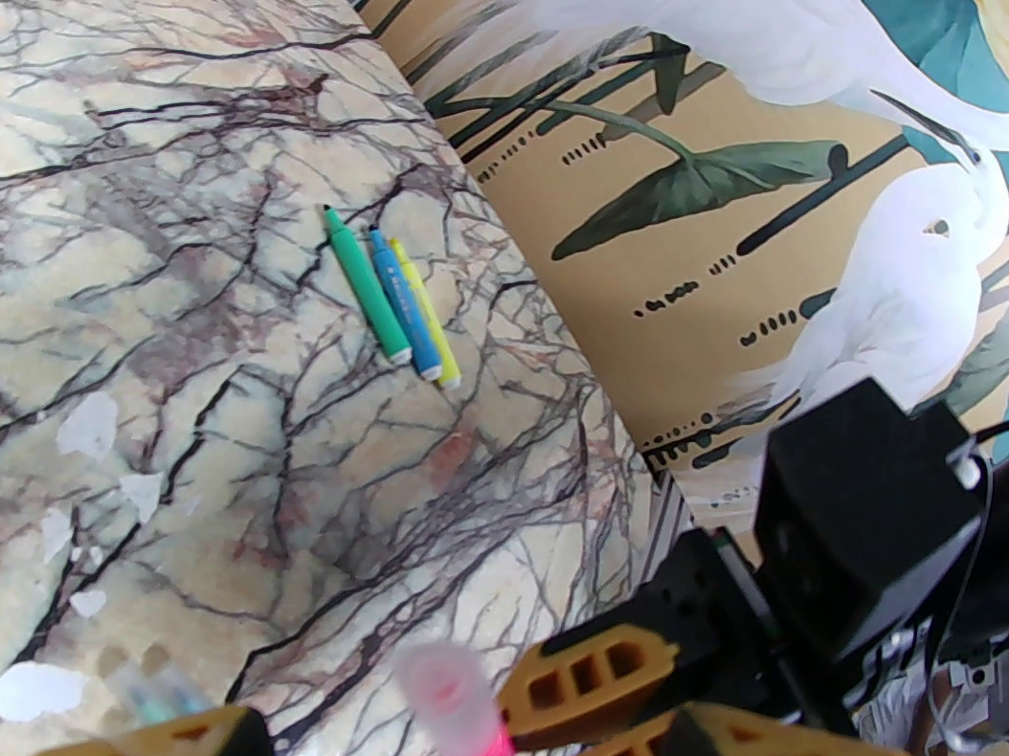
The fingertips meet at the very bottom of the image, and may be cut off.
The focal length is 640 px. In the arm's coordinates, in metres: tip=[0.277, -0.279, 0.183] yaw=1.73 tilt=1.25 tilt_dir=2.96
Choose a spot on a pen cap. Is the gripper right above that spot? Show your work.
Pen cap: at (456, 695)
Where the gripper would land: (109, 744)
Gap right in the picture ≈ 0.014 m
Gap up in the picture ≈ 0.008 m
Picture right, in the arm's axes = (cos(yaw), sin(yaw)) = (cos(1.73), sin(1.73)) = (-0.159, 0.987)
Picture up, in the arm's axes = (-sin(yaw), cos(yaw)) = (-0.987, -0.159)
Move = gap right × picture right + gap up × picture up = 0.014 × (-0.159, 0.987) + 0.008 × (-0.987, -0.159) = (-0.010, 0.013) m
New position = tip + move = (0.277, -0.279) + (-0.010, 0.013) = (0.267, -0.266) m
Distance to move = √((-0.010)² + 0.013²) = 0.016 m
Lined up (within 0.02 m)? 0.016 < 0.02, so yes
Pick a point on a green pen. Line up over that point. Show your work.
Green pen: at (354, 262)
Where the gripper would land: (109, 744)
Gap right in the picture ≈ 0.078 m
Gap up in the picture ≈ 0.313 m
Picture right, in the arm's axes = (cos(yaw), sin(yaw)) = (cos(1.73), sin(1.73)) = (-0.159, 0.987)
Picture up, in the arm's axes = (-sin(yaw), cos(yaw)) = (-0.987, -0.159)
Move = gap right × picture right + gap up × picture up = 0.078 × (-0.159, 0.987) + 0.313 × (-0.987, -0.159) = (-0.321, 0.027) m
New position = tip + move = (0.277, -0.279) + (-0.321, 0.027) = (-0.044, -0.252) m
Distance to move = √((-0.321)² + 0.027²) = 0.322 m
Already lined up (within 0.02 m)? 0.322 ≥ 0.02, so no
